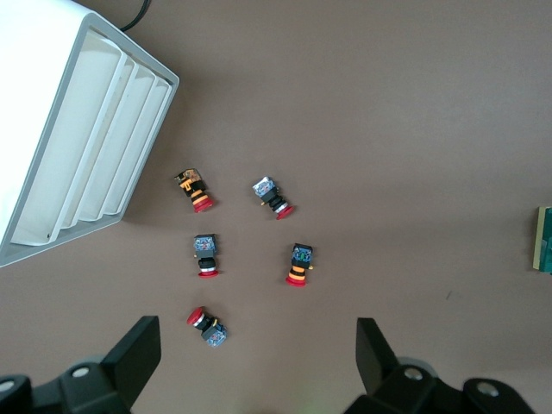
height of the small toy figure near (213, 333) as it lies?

~24 millimetres

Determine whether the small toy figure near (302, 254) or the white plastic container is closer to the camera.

The white plastic container

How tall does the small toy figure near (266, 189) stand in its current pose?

~27 millimetres

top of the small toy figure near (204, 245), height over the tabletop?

~25 millimetres

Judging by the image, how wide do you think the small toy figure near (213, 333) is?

~40 millimetres

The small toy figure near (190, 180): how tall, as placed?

~32 millimetres

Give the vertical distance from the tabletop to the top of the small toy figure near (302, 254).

~29 millimetres

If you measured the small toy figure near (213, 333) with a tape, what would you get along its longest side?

~81 millimetres

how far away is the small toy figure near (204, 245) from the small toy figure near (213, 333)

~176 millimetres

